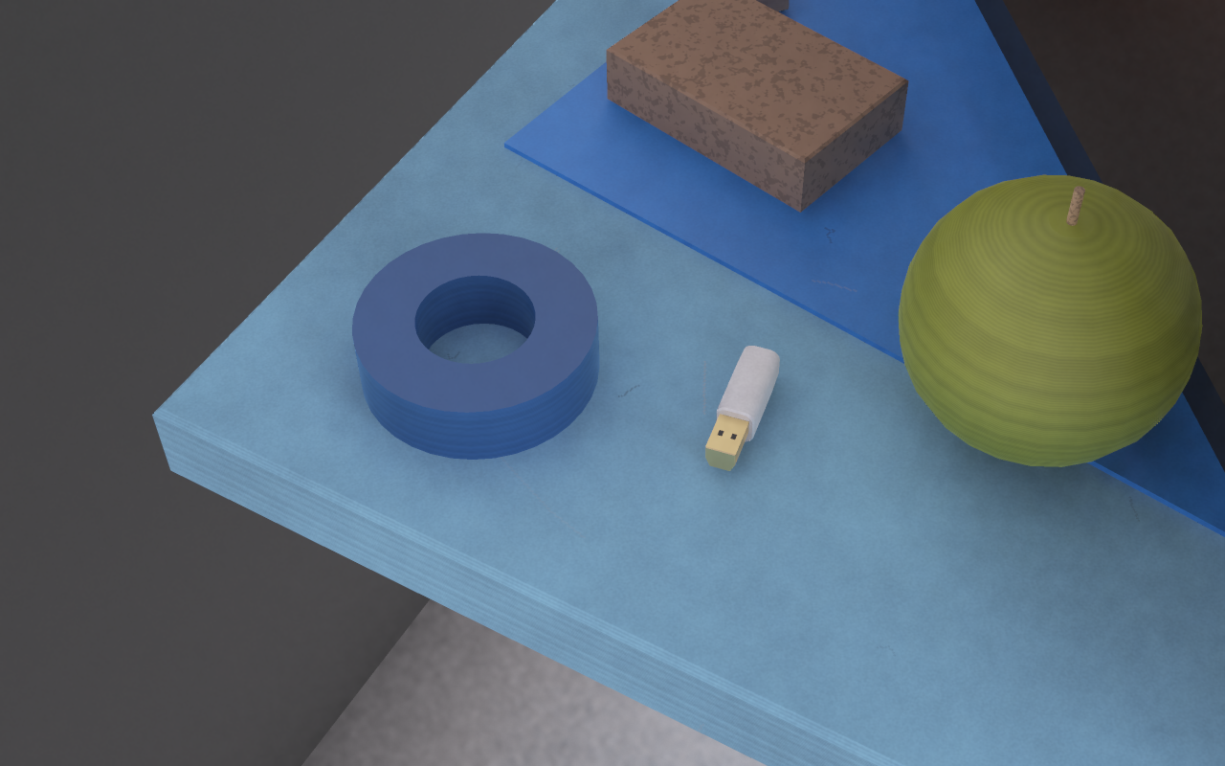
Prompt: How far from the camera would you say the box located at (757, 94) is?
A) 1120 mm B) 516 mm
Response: B

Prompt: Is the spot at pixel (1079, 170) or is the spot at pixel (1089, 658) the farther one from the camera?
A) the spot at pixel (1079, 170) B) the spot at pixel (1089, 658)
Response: A

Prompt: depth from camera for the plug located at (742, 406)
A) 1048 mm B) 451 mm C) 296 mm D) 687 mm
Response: B

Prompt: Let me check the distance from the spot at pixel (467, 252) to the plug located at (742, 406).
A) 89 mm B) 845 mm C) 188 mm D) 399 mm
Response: A

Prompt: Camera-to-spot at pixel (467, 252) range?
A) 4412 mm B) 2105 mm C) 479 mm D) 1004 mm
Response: C

